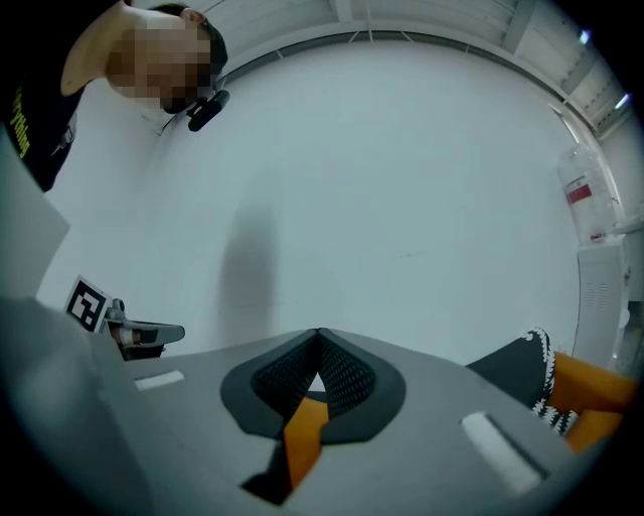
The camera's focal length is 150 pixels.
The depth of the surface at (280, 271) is 17.4 inches.
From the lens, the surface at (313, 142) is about 18.4 inches away.
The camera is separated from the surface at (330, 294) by 15.9 inches.
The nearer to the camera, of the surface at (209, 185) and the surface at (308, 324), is the surface at (308, 324).
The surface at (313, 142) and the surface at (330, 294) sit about 20.2 inches from each other.
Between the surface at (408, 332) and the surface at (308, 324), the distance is 10.8 inches.
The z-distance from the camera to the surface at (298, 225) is 17.5 inches.
